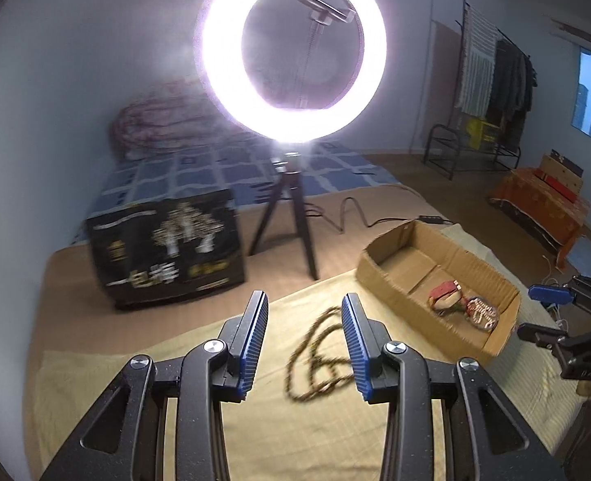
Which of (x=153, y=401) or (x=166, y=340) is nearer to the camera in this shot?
(x=153, y=401)

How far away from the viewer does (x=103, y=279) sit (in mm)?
285

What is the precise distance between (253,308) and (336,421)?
0.226 metres

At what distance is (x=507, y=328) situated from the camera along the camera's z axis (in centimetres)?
24.7

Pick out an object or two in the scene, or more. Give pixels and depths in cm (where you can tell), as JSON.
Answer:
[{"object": "orange-covered stand", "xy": [542, 206]}, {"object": "brown bead necklace", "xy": [318, 358]}, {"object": "open cardboard box", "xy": [403, 291]}, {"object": "clothes rack", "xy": [491, 111], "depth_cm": 161.6}, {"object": "black tripod", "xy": [300, 209], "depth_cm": 37.2}, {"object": "black printed bag", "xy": [166, 250], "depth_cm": 32.0}]

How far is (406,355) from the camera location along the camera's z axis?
0.069 metres

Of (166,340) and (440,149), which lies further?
(440,149)

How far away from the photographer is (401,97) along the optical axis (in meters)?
1.674

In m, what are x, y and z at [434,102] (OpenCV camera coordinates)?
(1.249, -1.245, 1.771)

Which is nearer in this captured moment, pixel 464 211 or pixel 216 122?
pixel 216 122

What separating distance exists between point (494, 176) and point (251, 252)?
2.587 metres

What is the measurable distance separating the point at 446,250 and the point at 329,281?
0.228m

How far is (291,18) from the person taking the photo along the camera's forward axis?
19.9 centimetres

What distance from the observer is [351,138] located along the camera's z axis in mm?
1786

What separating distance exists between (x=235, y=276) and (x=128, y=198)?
52.2cm

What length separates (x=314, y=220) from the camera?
543mm

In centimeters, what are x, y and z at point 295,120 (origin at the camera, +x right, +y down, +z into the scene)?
(-0.1, -15.0, 29.0)

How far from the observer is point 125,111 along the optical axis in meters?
0.728
